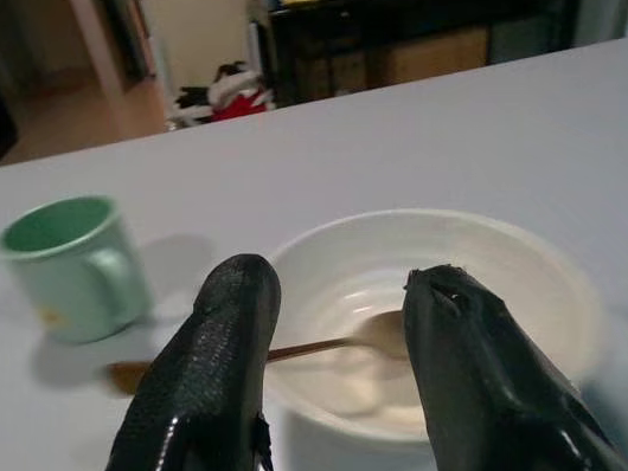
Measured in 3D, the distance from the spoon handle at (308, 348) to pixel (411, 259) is 9.9 cm.
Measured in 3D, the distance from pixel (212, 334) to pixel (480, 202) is 39.8 cm.
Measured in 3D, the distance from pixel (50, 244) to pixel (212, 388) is 34.5 cm.
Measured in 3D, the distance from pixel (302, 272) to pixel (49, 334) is 20.0 cm.
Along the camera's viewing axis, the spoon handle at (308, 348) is 23.6 cm out.
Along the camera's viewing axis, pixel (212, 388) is 6.0 cm out.
